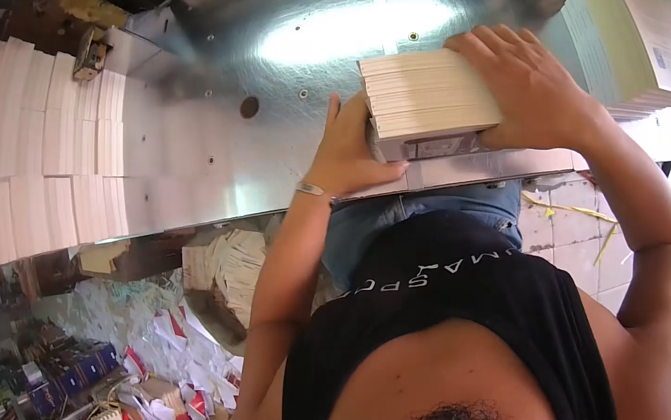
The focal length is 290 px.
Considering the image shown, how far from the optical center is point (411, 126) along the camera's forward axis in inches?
10.17

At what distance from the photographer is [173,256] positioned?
87.3 cm

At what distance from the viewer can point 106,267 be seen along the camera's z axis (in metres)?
0.686

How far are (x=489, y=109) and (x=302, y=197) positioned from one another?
0.256 m

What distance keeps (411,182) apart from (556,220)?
3.303 ft

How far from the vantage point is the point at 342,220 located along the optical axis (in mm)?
566

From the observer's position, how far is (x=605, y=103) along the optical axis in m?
0.269

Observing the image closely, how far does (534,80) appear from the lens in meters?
0.188

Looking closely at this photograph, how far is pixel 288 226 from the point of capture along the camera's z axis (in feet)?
1.262

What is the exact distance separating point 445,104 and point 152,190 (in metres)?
0.616

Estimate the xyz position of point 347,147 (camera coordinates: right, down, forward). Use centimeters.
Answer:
(1.5, -8.1, 37.1)

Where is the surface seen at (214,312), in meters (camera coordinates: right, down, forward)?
(-0.389, 0.316, 0.818)

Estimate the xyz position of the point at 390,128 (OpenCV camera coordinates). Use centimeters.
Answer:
(5.1, -7.8, 26.3)

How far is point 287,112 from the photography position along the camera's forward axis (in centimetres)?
44.5

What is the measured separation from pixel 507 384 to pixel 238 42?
2.028 ft

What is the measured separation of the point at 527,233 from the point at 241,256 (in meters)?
1.095

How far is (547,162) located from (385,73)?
0.297 metres

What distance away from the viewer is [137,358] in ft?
4.810
